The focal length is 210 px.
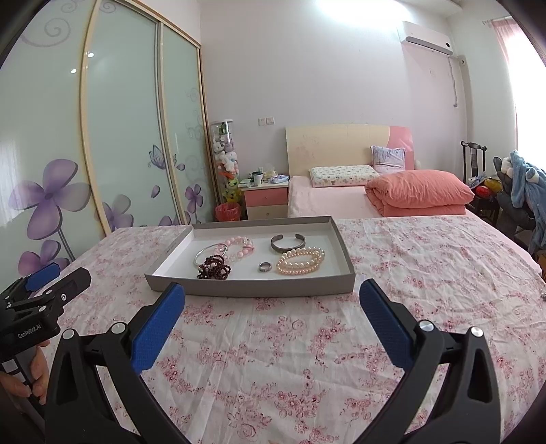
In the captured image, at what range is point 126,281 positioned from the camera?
13.01 inches

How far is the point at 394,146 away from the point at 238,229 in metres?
2.252

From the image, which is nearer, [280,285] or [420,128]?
[280,285]

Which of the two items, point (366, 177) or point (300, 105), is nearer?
point (366, 177)

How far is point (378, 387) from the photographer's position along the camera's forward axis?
0.135m

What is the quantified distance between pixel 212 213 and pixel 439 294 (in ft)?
7.561

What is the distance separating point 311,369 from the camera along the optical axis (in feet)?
0.566

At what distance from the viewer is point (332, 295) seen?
0.885 feet

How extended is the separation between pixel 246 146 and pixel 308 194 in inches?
40.36

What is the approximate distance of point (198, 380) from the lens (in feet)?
0.538

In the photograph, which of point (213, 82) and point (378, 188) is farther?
point (213, 82)

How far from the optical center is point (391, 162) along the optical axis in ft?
6.266

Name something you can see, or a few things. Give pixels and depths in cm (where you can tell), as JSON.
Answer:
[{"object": "shallow grey tray", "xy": [191, 285], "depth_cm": 28.4}, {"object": "pink floral cloth", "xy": [273, 359], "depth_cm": 19.0}, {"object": "ring", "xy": [264, 267]}]

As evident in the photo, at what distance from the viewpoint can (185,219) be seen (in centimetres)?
171.5

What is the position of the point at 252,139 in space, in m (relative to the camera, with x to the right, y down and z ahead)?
(-0.229, -0.909, 2.215)

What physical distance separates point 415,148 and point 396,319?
2.737 m

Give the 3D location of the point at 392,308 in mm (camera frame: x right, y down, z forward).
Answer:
(51, 37, 74)

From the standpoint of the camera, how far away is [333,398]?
13.7 cm
